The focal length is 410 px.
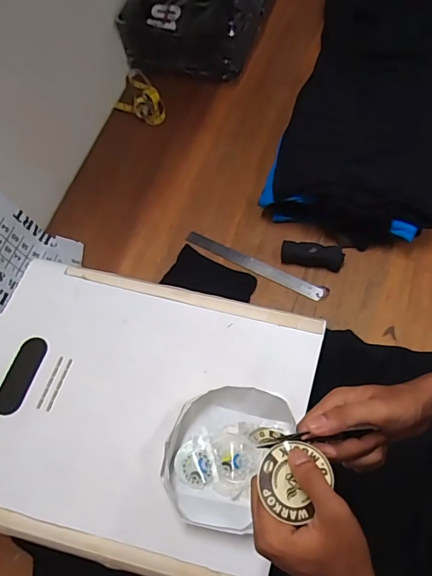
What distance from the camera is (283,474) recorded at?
0.32 m

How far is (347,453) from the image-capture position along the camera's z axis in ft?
1.14

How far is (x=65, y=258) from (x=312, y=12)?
103.2cm

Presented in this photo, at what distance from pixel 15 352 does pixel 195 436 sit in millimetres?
314

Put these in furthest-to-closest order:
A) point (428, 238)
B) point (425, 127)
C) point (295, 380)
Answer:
point (425, 127) → point (428, 238) → point (295, 380)

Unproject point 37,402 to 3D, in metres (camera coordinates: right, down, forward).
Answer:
(-0.258, 0.171, 0.621)

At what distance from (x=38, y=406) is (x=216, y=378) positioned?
0.861 feet

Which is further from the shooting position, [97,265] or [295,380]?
[97,265]

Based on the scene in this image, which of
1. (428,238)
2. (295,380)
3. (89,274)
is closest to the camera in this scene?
(295,380)

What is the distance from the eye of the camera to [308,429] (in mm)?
330

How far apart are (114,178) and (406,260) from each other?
0.70 meters

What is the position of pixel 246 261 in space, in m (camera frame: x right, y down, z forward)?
(0.067, -0.051, 0.893)

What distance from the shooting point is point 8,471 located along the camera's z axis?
57.1 centimetres

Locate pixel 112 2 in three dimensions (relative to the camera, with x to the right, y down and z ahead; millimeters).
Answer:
(-266, -757, 1331)

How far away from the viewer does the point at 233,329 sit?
635mm

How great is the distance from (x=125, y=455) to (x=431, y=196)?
74.0cm

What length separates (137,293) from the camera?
2.266ft

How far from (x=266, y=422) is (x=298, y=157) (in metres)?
0.58

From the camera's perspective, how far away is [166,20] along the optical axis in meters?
1.15

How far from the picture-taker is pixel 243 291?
0.87 metres

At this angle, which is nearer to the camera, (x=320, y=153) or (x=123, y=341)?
(x=123, y=341)

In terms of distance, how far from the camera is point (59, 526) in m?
0.52

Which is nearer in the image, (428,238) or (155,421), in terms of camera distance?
(155,421)
